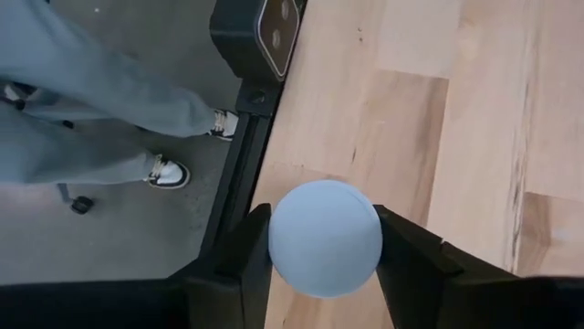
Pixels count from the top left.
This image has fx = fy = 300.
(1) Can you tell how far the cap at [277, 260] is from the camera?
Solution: 8.8cm.
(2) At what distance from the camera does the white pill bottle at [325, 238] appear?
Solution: 8.9cm.
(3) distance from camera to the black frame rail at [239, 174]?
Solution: 17.8cm.
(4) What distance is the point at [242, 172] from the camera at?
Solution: 17.8cm.
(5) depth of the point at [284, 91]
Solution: 18.6cm.
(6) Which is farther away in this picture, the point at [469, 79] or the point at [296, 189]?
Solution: The point at [469, 79].
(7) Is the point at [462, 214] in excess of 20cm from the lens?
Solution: No.
